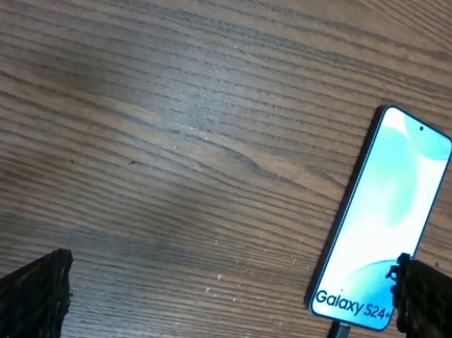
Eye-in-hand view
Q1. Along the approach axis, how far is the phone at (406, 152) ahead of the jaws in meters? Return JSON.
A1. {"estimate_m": 0.15}

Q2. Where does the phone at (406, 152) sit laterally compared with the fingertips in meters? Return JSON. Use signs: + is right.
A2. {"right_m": 0.12}

